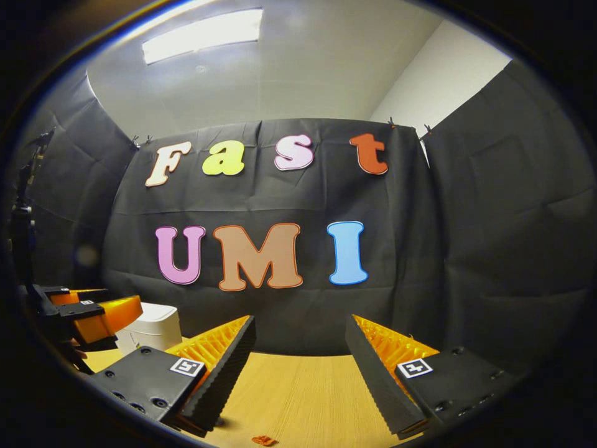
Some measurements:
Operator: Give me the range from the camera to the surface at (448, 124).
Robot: 76.3 centimeters.
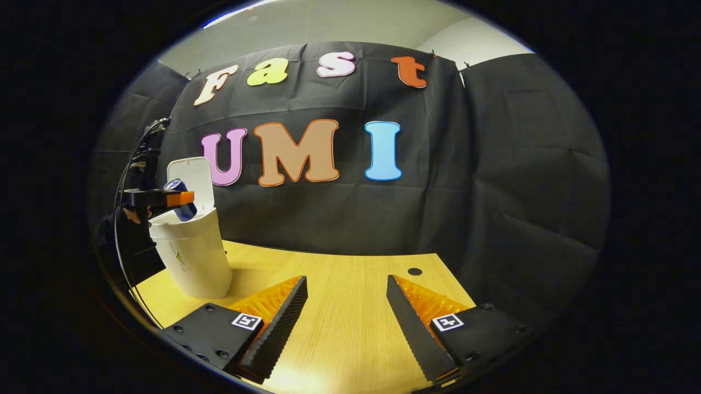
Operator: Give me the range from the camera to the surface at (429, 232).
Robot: 75.5 centimeters.
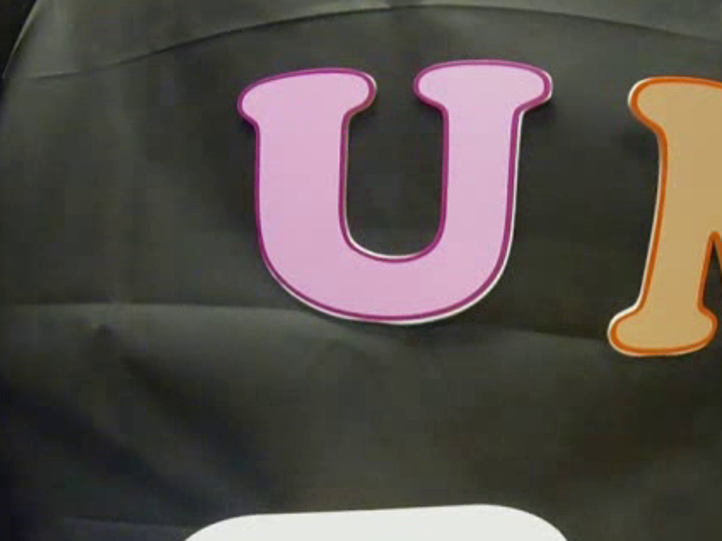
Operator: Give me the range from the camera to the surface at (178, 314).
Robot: 60.6 centimeters.
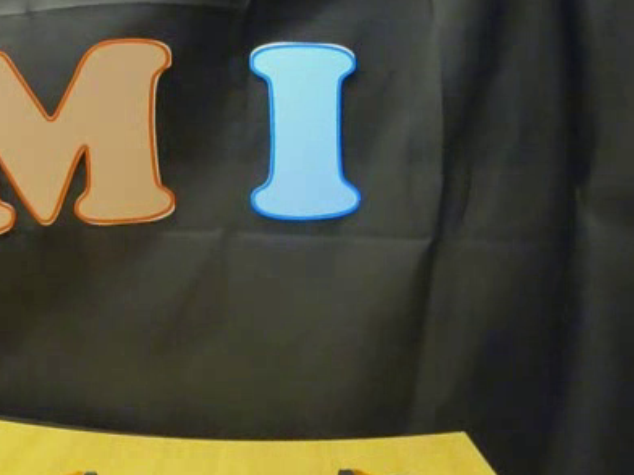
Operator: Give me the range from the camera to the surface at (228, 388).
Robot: 72.3 centimeters.
